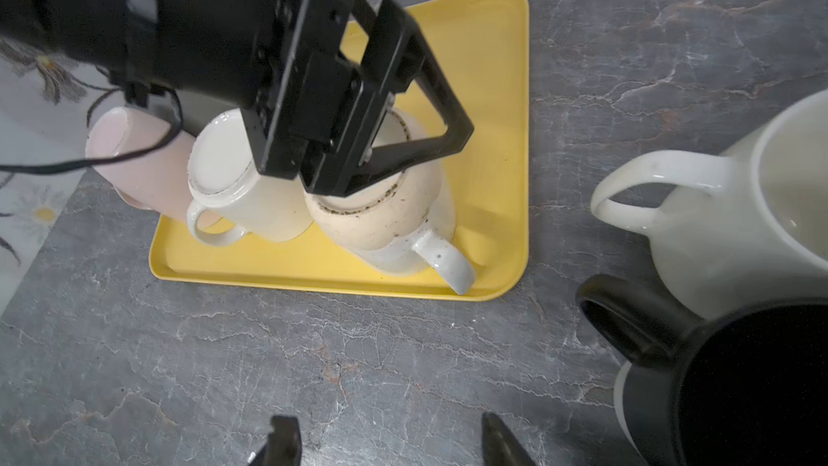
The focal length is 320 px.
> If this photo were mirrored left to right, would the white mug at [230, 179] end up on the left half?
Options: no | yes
no
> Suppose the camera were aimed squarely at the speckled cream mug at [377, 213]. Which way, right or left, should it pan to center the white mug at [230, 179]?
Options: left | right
left
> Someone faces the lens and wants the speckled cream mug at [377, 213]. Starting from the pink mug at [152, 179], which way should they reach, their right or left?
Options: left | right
left
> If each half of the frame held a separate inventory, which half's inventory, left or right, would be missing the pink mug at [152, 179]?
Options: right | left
right
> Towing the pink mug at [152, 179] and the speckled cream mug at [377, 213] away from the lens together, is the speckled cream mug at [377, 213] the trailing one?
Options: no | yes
yes
